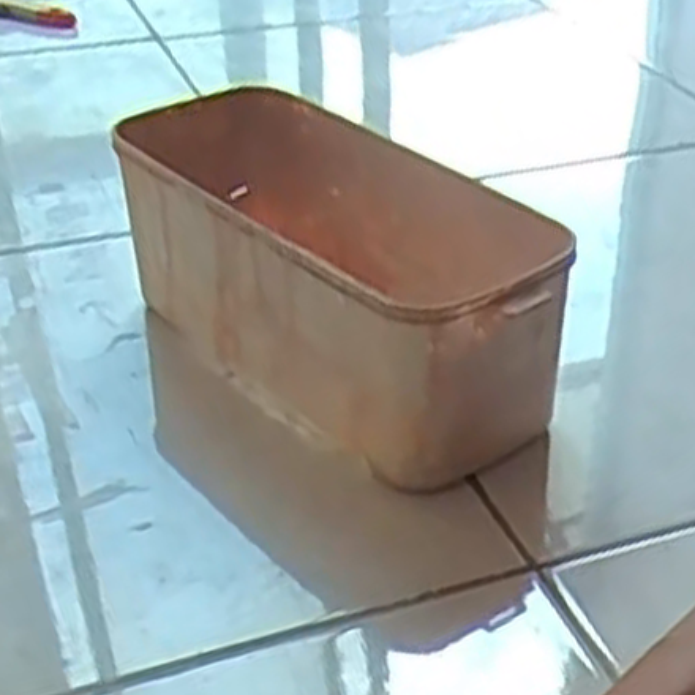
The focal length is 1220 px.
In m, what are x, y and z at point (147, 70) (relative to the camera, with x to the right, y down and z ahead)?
(-0.181, -0.253, 1.165)

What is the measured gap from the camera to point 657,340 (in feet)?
2.370

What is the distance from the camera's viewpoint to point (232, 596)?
1.806ft

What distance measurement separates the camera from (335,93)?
227.3cm

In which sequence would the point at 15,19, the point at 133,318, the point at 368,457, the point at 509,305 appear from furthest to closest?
the point at 15,19 → the point at 133,318 → the point at 368,457 → the point at 509,305

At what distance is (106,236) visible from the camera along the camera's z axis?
2.806 ft

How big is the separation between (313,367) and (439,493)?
0.298 ft

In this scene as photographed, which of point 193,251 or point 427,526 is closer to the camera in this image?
point 427,526

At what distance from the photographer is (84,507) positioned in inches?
23.79

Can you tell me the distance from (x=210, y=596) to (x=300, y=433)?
0.129 m

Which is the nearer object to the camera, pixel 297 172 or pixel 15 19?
pixel 297 172

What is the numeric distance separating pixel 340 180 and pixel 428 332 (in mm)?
218

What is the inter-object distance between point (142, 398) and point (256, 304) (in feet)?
0.314

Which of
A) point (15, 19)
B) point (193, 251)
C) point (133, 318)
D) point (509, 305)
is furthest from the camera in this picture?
point (15, 19)

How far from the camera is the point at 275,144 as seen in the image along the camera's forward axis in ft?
2.509

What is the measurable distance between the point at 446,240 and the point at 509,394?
0.129 meters

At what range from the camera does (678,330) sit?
73.2 centimetres

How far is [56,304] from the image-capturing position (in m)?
0.774

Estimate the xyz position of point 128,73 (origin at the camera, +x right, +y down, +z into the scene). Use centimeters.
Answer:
(-19.4, -24.3, 113.7)

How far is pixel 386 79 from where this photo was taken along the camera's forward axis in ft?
7.779

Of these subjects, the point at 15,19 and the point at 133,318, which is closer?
the point at 133,318

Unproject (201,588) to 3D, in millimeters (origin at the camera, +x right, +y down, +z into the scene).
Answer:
(-66, 109, 554)

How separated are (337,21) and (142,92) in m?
0.989
